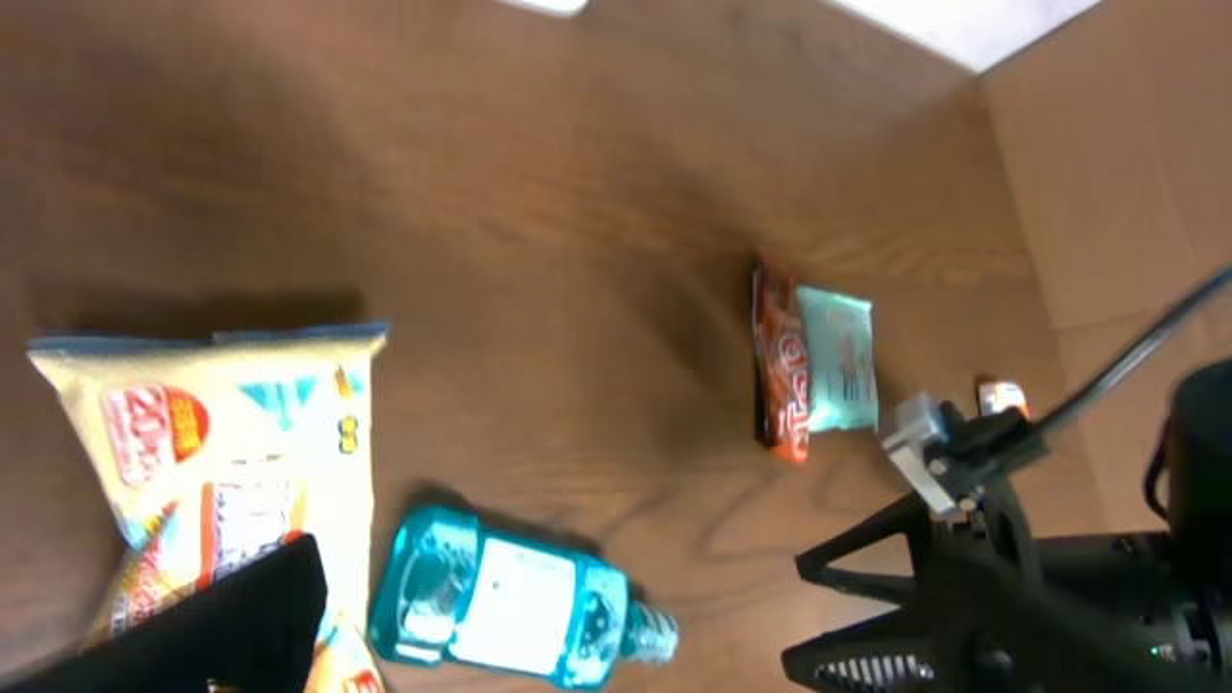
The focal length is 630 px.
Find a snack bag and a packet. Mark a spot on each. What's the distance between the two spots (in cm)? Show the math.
Snack bag: at (780, 349), depth ≈ 51.1 cm
Packet: at (224, 424), depth ≈ 25.7 cm
Offset across the image ≈ 29.6 cm
Depth offset = 51.1 − 25.7 = 25.4 cm
Straight-line distance = √(offset across the image² + depth offset²) = √(29.6² + 25.4²) = 39.0 cm
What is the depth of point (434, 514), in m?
0.32
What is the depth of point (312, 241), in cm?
34.8
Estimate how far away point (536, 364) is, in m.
0.41
